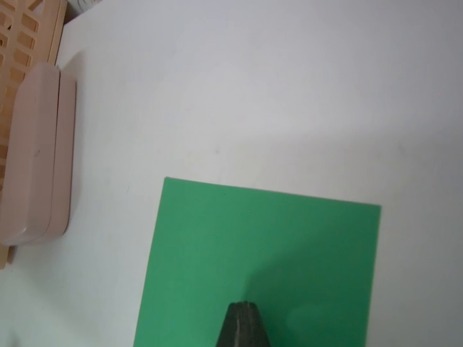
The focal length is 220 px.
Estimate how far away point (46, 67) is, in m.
0.202
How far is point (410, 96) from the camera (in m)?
0.080
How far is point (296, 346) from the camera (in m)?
0.087
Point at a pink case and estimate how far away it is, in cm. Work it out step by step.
Pixel: (35, 201)
Opposite edges: (31, 242), (50, 64)
Span in the image = √((50 - 31)² + (242 - 64)²) = 179 px
True span ≈ 15.3 cm
Depth = focal length × true span / span in the image = 220 × 15.3 / 179 = 18.8 cm
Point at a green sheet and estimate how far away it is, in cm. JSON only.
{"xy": [282, 251], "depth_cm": 9.5}
